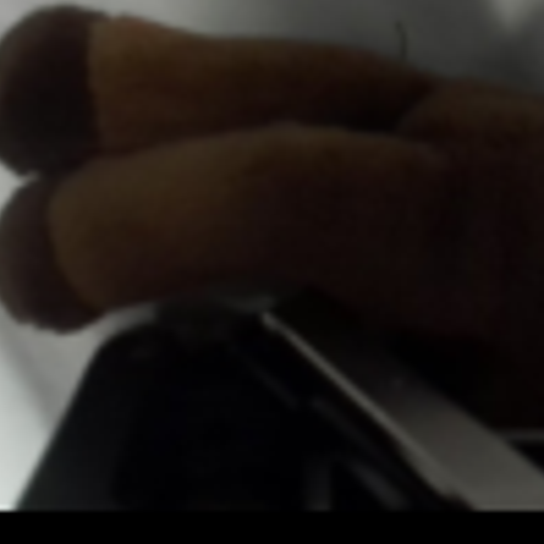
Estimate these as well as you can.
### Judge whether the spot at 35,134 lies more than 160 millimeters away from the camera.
No.

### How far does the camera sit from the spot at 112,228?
107 millimeters.

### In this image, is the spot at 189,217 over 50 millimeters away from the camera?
Yes.

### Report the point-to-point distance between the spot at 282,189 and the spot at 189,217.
15 millimeters.

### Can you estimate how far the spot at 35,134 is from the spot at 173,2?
38 millimeters.

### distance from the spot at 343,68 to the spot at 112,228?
45 millimeters.

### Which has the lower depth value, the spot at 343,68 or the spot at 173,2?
The spot at 343,68.

